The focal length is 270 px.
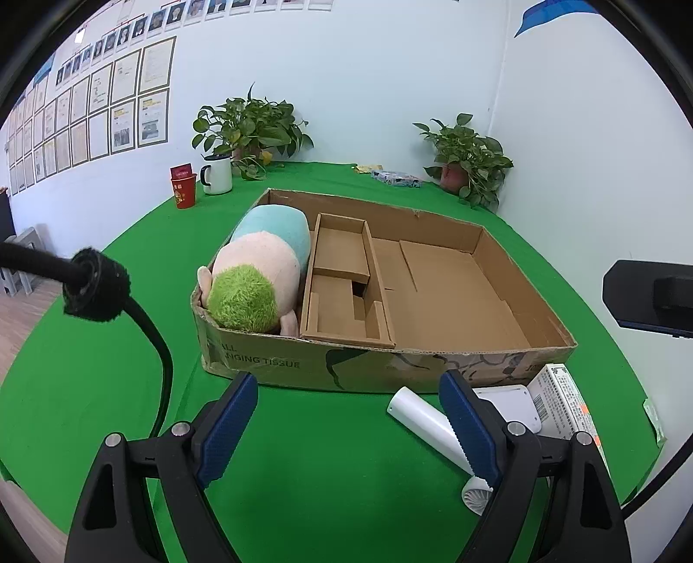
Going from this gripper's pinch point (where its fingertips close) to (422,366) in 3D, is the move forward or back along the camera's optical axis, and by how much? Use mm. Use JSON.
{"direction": "forward", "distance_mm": 87}

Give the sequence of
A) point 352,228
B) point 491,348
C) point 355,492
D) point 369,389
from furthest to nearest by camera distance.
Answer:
point 352,228 → point 491,348 → point 369,389 → point 355,492

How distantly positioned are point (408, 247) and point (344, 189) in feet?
1.212

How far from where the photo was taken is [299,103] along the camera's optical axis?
849 millimetres

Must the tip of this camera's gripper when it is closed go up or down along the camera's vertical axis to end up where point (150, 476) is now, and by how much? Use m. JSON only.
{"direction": "down", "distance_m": 0.021}

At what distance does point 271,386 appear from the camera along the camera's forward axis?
0.233 meters

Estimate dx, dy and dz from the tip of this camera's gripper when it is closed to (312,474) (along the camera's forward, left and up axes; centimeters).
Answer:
(4.5, 2.6, -10.2)

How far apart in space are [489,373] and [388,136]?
1.063 meters

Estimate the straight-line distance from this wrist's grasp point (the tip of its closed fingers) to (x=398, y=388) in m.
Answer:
0.126

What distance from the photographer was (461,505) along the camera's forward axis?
15.9 cm

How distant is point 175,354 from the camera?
23.8 centimetres

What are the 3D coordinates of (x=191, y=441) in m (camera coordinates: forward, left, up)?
(0.062, 0.047, -0.043)

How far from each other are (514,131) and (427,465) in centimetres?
112.8

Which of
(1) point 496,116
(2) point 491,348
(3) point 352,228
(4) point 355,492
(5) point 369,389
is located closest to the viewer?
(4) point 355,492

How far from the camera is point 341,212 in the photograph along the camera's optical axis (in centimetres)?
45.3

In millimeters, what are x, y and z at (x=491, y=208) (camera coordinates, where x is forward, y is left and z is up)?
(942, -598, 376)

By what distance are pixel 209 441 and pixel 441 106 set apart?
125.3 centimetres

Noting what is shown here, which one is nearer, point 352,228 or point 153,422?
point 153,422

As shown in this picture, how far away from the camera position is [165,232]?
431 millimetres

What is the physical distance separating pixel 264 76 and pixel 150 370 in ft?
3.626

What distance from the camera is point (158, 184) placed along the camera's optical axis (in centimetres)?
96.7

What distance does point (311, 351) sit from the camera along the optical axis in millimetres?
201

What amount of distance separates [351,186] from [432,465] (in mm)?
771

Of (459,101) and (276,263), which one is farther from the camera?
(459,101)

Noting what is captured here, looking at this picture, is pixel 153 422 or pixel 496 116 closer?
pixel 153 422

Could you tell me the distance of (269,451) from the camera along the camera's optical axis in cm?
18.5

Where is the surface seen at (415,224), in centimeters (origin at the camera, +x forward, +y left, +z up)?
(47.9, -12.9, 14.3)
